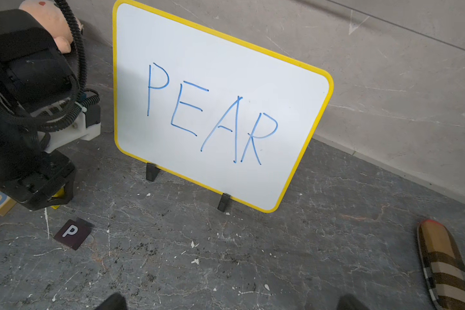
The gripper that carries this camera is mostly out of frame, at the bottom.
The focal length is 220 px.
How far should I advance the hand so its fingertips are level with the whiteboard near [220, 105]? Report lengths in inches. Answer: 10.0 inches
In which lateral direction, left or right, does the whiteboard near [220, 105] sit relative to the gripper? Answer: Left
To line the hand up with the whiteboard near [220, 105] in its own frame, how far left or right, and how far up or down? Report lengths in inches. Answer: Left 1.0 inches; up 1.5 inches
